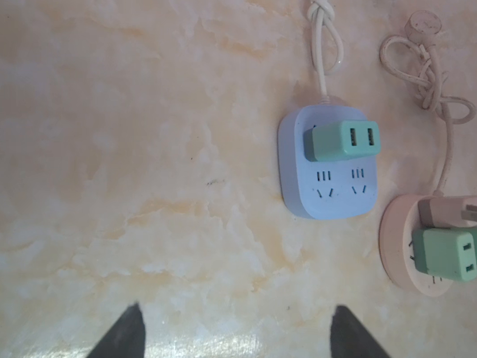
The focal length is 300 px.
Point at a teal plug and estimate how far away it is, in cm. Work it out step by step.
Position in the image: (349, 138)
Edge pixels: (305, 145), (379, 135)
Apparent size = sqrt((379 - 305)^2 + (145 - 135)^2) = 75 px
True size: about 5.8 cm
Distance from the camera = focal length * true size / apparent size = 300 * 5.8 / 75 = 23.2 cm
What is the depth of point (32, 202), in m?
0.197
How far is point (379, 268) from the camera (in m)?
0.325
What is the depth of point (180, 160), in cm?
24.3
